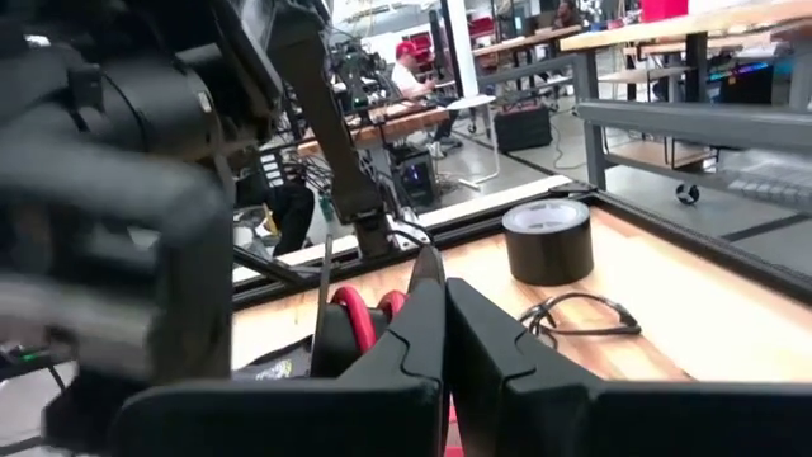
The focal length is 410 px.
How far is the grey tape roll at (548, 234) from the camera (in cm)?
47.9
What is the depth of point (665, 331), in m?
0.382
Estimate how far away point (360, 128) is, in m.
2.114
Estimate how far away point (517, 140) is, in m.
3.763
